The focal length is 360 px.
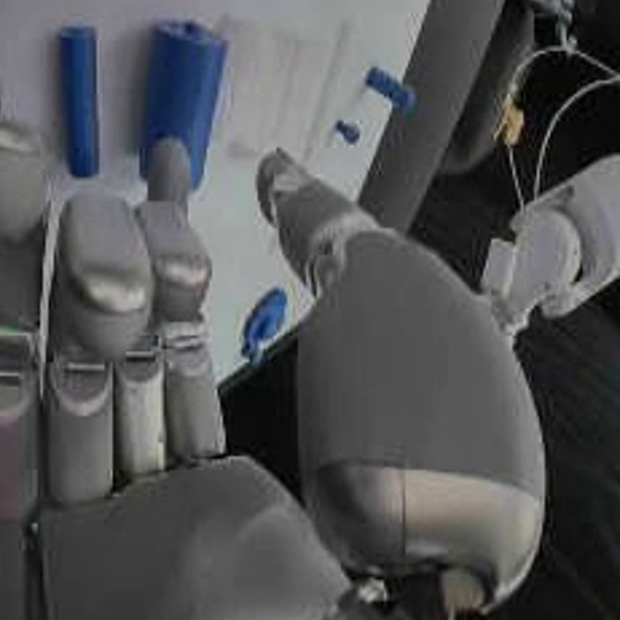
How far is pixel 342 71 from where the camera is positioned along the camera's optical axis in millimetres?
252

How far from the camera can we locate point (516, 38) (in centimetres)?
116.8

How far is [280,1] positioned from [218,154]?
0.268ft

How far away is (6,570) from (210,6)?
0.612 feet

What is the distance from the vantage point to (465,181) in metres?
2.81

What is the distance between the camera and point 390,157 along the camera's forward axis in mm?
468

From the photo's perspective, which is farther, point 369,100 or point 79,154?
point 369,100

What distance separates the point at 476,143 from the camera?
141.2cm

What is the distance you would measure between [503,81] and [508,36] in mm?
154

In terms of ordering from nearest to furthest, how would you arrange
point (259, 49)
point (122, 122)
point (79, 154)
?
point (79, 154) < point (122, 122) < point (259, 49)

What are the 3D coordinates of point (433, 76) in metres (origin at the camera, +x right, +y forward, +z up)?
(0.182, 0.451, 0.248)

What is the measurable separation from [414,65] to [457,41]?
16.1 centimetres

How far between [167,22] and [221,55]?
0.03m

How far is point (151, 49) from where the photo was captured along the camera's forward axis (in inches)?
5.11

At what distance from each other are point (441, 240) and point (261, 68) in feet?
6.88

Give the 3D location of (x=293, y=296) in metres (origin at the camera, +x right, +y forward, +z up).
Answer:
(-0.019, 0.438, 0.013)

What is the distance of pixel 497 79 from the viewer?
1.26m

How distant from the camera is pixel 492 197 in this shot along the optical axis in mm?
2828

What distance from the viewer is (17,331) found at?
0.206 feet

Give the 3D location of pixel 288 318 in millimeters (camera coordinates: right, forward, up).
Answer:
(-27, 471, -8)

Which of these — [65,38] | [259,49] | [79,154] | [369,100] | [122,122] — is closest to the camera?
[65,38]

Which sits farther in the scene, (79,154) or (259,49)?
(259,49)

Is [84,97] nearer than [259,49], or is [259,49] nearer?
[84,97]
